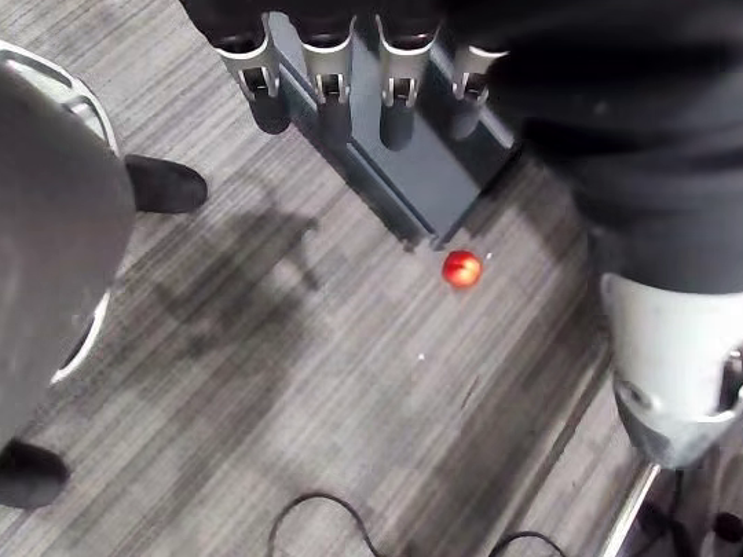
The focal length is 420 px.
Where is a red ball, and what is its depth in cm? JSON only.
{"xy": [461, 270], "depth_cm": 61.5}
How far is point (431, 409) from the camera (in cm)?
65.9
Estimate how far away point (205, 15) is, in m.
0.09
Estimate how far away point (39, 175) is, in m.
0.14
